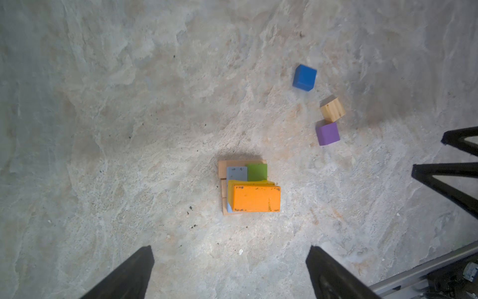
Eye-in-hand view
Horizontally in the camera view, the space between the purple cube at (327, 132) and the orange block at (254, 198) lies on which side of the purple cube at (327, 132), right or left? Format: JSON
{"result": "left"}
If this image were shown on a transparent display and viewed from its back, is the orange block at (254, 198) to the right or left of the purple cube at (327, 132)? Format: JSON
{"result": "right"}
